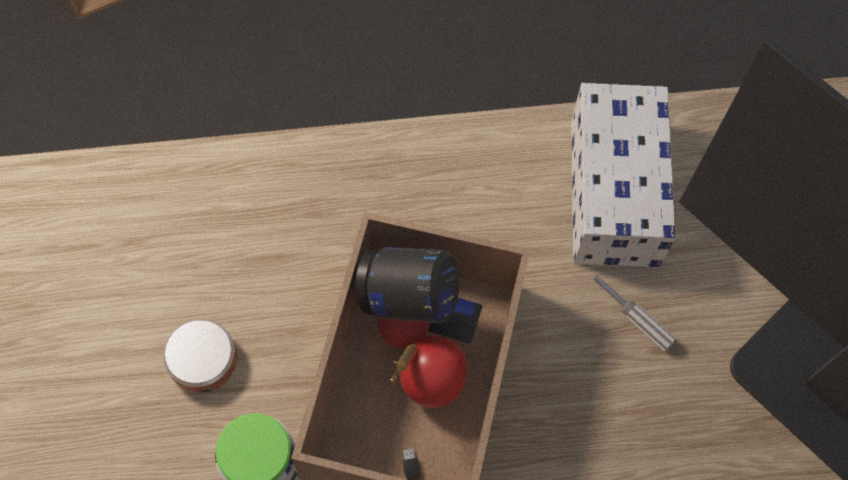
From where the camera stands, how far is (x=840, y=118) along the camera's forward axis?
0.992m

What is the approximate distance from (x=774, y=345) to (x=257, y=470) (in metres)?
0.644

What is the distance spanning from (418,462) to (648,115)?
515 millimetres

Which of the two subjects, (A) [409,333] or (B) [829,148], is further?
(A) [409,333]

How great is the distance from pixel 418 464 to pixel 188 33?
1384 mm

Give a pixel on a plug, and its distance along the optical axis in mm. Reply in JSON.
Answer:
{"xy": [410, 464], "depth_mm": 1275}

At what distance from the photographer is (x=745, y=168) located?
3.813 ft

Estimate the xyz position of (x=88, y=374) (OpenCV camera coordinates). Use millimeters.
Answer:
(-407, 163, 1323)

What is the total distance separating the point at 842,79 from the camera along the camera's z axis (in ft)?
4.937

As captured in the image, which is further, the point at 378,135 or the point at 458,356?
the point at 378,135

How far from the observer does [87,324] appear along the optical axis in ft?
4.425

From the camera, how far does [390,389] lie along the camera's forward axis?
1318mm

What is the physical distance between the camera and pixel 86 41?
7.681 feet

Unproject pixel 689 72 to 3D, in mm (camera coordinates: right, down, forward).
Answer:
(568, -358, 2332)

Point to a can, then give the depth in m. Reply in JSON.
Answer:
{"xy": [200, 355], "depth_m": 1.298}

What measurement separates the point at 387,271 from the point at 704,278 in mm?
430

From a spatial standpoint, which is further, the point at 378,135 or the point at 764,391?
the point at 378,135

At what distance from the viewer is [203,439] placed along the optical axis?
129.4 cm

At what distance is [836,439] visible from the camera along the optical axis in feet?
4.247
